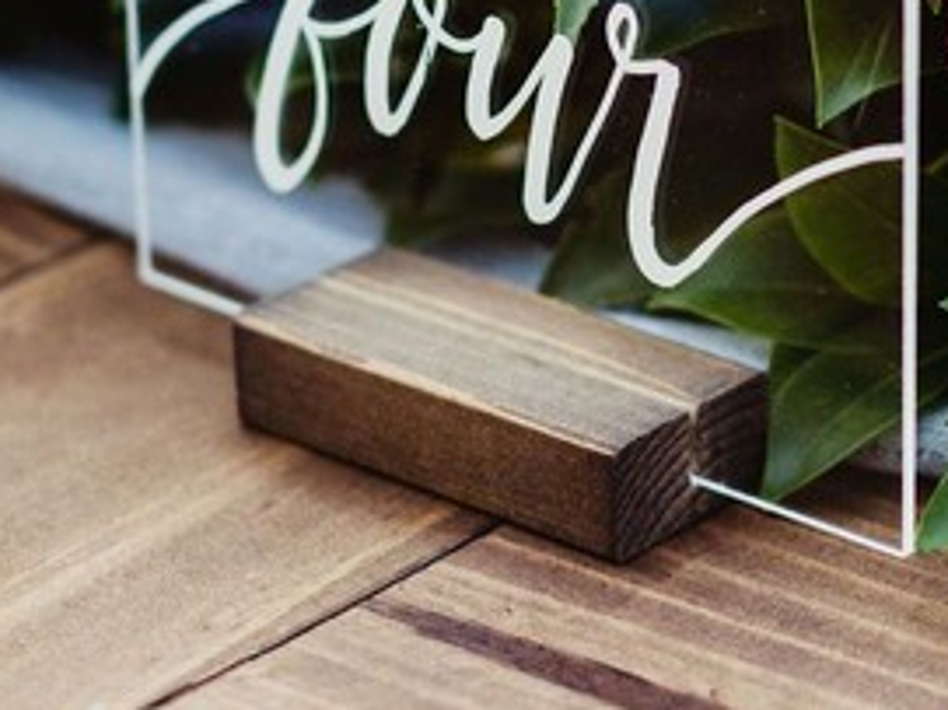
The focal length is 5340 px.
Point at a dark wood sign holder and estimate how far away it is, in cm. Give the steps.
Location: (498, 400)
Edges: (232, 330), (757, 463)
Apparent size = √((757 - 232)² + (463 - 330)²) = 542 px
True size ≈ 8.8 cm
Distance from the camera = focal length × true size / apparent size = 5340 × 8.8 / 542 = 86.7 cm
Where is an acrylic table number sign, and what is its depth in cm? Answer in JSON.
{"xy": [519, 131], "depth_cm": 87.8}
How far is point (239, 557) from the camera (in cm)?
84.9
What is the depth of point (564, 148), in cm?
86.9
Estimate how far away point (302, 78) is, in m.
0.908
